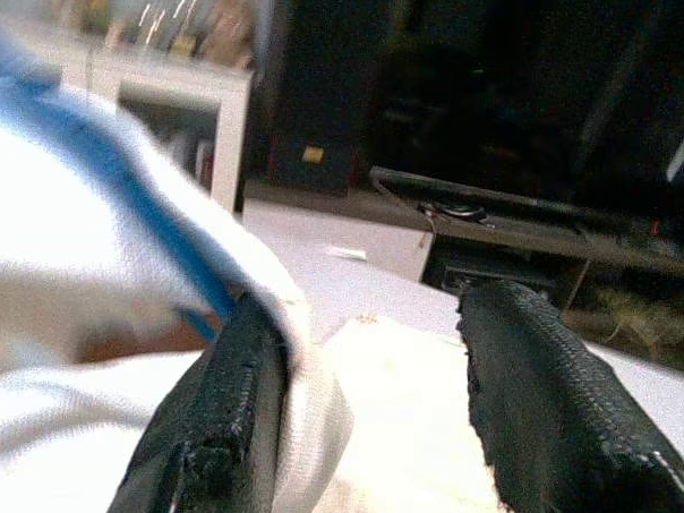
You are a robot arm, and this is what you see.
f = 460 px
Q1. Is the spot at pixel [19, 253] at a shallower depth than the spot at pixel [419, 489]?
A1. yes

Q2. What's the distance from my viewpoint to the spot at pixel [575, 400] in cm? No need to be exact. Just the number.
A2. 6

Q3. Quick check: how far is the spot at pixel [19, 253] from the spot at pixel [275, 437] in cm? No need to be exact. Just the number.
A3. 6

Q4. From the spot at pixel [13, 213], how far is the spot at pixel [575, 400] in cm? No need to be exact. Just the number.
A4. 10

